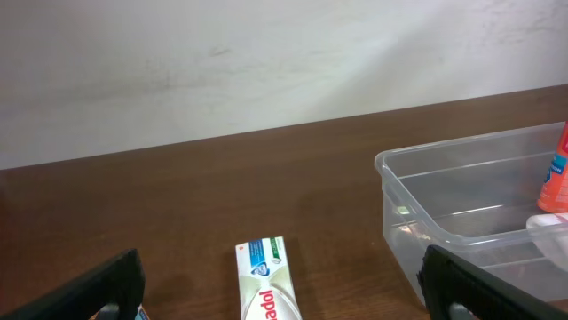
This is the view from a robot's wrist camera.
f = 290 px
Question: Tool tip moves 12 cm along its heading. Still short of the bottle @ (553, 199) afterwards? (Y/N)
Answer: Y

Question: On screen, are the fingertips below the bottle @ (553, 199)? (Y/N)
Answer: Y

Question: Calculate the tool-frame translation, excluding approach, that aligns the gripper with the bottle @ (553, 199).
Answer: right 29.7 cm; down 10.5 cm

